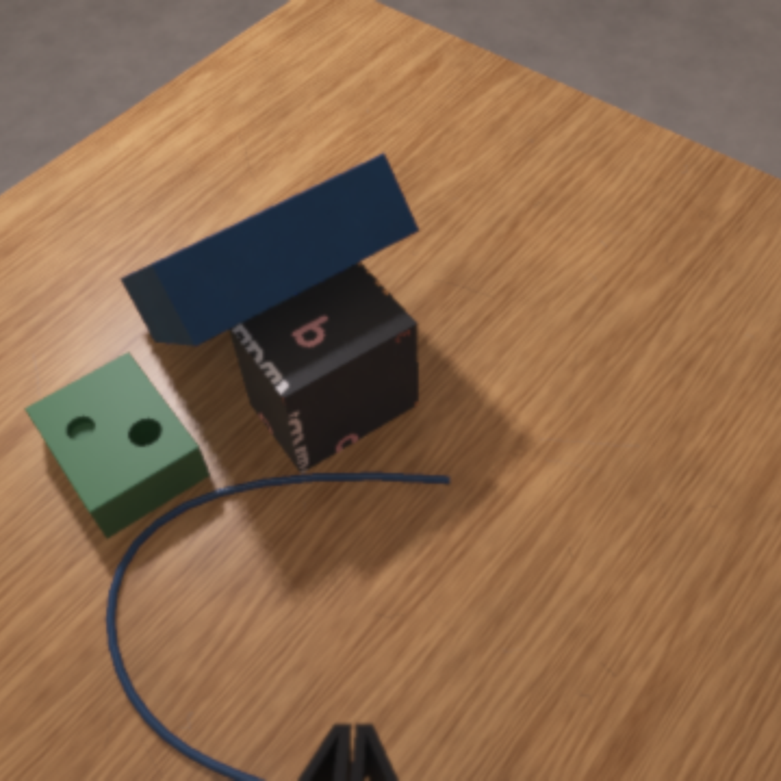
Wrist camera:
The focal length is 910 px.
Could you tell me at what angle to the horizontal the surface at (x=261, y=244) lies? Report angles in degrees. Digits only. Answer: 45
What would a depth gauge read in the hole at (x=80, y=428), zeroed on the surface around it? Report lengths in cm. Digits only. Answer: 0.6
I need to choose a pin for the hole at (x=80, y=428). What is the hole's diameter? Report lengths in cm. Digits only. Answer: 1.2
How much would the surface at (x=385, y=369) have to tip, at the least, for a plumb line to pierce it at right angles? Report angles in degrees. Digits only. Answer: 90
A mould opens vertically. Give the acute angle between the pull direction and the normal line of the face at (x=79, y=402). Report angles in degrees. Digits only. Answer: 0
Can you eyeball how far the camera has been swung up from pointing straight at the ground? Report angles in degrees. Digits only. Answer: 35
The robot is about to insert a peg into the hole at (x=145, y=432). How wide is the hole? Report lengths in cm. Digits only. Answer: 1.4
